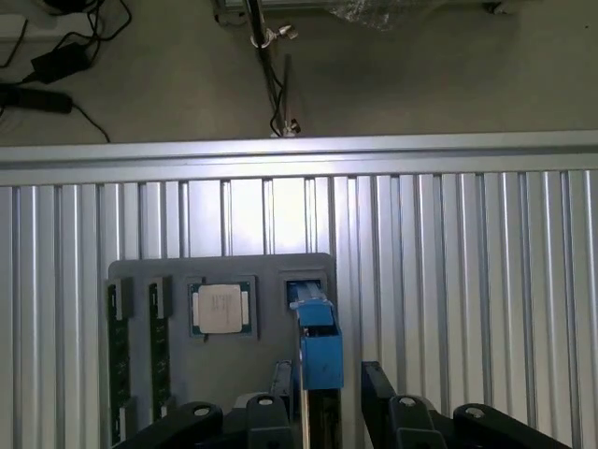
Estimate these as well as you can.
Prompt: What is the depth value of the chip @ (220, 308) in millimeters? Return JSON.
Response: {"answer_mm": 318}

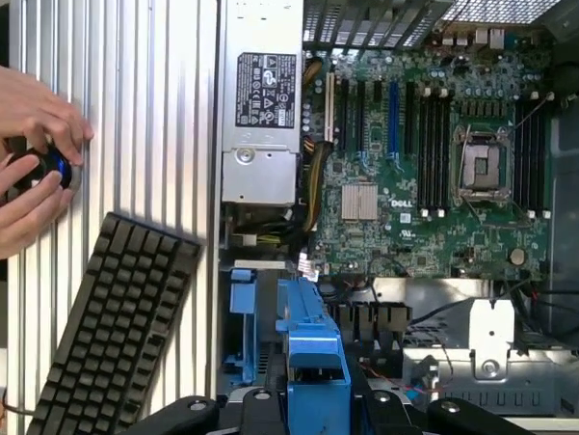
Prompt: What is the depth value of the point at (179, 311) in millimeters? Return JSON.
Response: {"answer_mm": 479}

